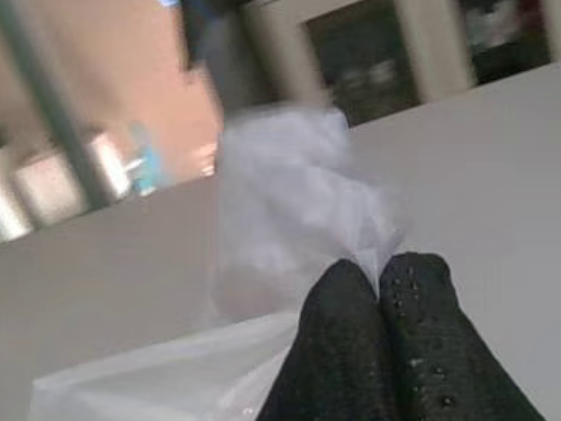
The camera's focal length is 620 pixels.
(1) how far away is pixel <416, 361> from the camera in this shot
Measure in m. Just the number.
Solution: 0.067
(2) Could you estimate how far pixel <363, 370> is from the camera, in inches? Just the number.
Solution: 2.6
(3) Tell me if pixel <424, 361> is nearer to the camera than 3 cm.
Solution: Nope.
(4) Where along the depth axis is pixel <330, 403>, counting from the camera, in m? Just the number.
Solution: 0.062
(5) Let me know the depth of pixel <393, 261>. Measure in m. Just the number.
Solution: 0.093
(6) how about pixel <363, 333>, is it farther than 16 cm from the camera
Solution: Nope.
